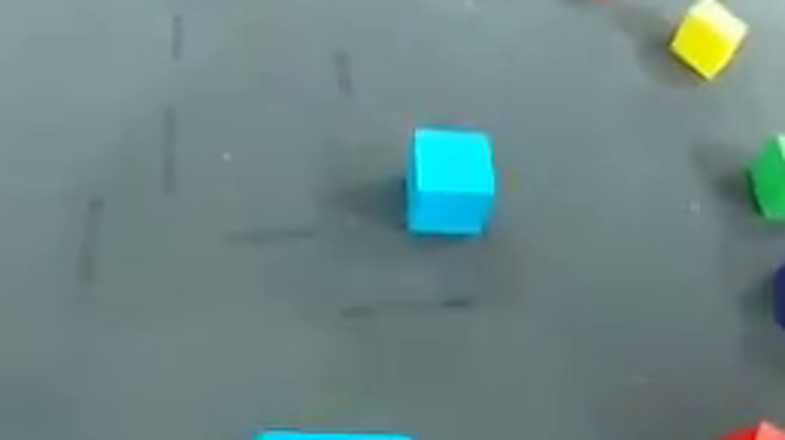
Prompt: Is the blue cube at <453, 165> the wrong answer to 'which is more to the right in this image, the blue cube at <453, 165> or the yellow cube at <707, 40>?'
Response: yes

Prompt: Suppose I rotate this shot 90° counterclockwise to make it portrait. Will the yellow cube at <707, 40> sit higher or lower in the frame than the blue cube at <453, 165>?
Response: higher

